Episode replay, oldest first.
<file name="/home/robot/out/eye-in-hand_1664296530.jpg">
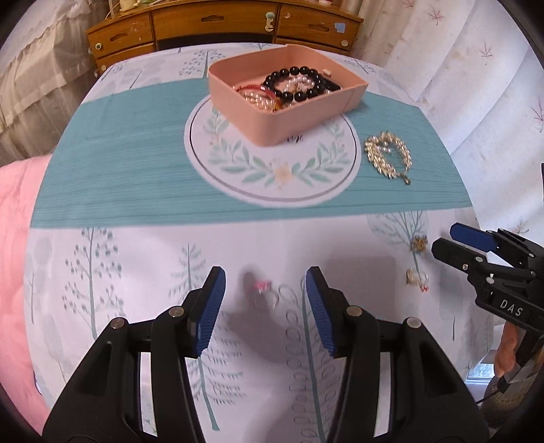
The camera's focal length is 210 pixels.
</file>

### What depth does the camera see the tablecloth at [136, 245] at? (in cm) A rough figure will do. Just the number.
15

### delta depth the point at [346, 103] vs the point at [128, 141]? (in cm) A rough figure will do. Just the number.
4

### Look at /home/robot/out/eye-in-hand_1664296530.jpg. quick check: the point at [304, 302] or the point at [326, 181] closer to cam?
point at [304, 302]

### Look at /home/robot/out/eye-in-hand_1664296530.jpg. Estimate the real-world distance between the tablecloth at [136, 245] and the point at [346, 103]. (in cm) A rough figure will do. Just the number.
28

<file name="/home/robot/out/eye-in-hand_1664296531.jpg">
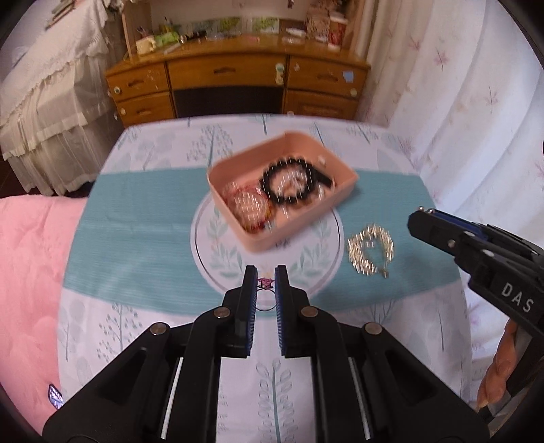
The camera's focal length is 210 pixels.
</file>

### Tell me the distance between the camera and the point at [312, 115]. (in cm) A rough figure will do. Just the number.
86

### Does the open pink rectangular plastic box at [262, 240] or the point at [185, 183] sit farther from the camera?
point at [185, 183]

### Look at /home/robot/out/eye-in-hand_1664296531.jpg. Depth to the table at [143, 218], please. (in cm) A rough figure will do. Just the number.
27

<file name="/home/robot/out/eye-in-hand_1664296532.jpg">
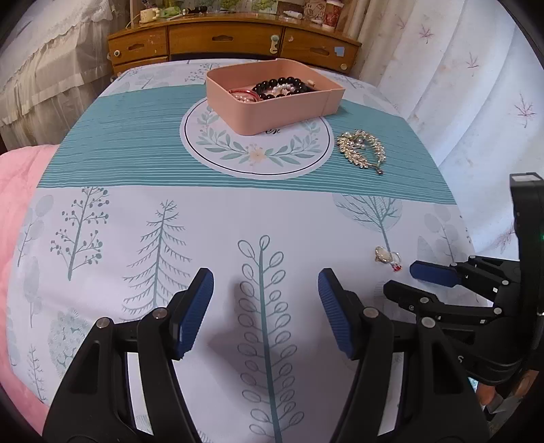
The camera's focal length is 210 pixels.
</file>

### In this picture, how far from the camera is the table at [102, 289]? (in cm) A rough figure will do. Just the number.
13

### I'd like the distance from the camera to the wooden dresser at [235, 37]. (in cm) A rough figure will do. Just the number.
63

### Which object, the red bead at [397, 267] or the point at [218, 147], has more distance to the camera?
point at [218, 147]

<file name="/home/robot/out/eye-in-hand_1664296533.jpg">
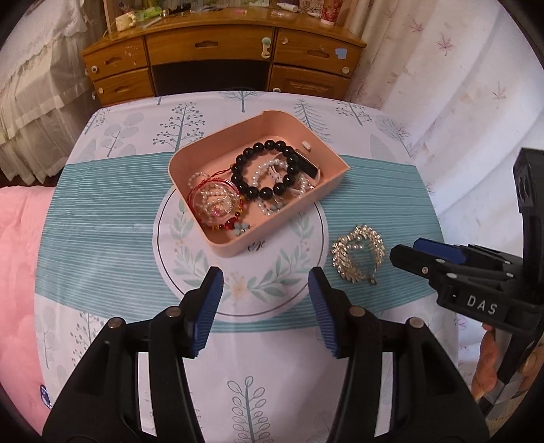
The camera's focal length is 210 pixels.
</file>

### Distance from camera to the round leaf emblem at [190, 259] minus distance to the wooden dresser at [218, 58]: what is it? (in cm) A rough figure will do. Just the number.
-41

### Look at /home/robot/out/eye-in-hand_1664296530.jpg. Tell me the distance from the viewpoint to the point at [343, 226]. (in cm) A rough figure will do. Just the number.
18

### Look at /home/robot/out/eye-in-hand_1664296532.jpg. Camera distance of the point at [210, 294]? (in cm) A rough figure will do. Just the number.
11

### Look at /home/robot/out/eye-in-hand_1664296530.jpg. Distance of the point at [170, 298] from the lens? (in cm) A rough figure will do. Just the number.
14

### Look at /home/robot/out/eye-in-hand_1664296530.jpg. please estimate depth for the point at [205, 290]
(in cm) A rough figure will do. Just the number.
9

